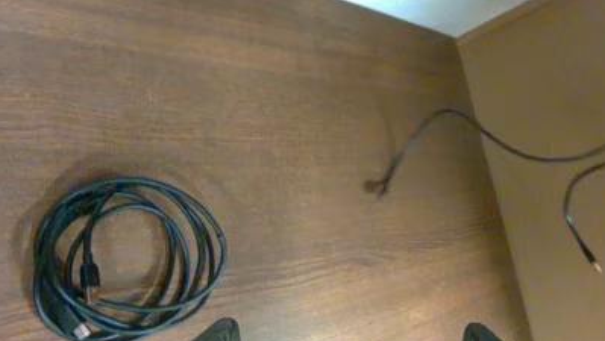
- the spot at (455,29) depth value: 99.3 cm
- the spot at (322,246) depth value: 62.9 cm
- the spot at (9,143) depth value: 43.8 cm
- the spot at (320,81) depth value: 71.1 cm
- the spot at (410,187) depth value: 78.5 cm
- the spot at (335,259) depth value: 63.8 cm
